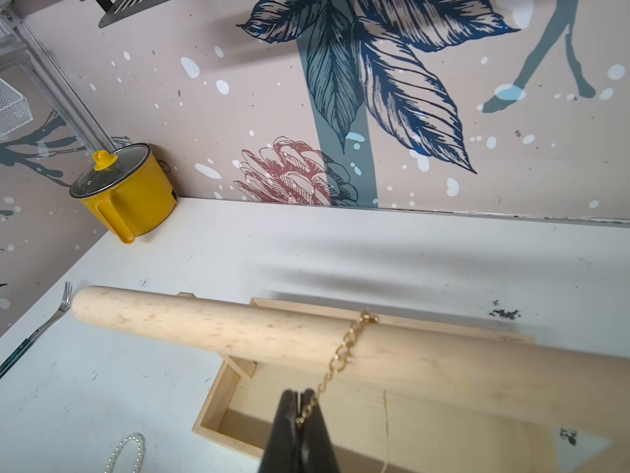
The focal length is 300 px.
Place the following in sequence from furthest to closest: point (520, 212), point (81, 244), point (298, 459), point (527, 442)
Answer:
point (81, 244)
point (520, 212)
point (527, 442)
point (298, 459)

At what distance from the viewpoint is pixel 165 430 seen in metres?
0.339

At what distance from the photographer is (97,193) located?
525mm

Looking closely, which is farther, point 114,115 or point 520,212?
point 114,115

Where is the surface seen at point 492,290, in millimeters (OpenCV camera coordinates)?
(204, 58, 360)

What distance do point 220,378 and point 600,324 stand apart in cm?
39.0

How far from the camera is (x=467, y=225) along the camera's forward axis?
432 millimetres

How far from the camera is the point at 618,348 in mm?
295

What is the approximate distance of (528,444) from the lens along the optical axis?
0.261 metres

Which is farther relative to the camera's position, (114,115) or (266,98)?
(114,115)

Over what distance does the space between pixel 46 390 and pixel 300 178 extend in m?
0.497

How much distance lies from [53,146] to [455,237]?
803 mm

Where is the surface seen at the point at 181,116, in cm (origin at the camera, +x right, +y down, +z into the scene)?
(-25.9, -21.6, 56.2)

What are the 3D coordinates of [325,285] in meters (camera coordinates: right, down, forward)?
(0.013, 0.064, 0.421)

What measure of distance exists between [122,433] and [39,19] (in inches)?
26.46

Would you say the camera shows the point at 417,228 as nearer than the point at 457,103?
No

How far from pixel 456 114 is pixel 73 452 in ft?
2.011

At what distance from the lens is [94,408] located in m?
0.377

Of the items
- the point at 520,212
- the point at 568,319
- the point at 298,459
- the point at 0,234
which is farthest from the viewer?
the point at 0,234

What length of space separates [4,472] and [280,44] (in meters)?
0.620

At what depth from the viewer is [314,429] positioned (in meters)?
0.076

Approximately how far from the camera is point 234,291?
45.5cm

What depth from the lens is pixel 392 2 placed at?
338 mm
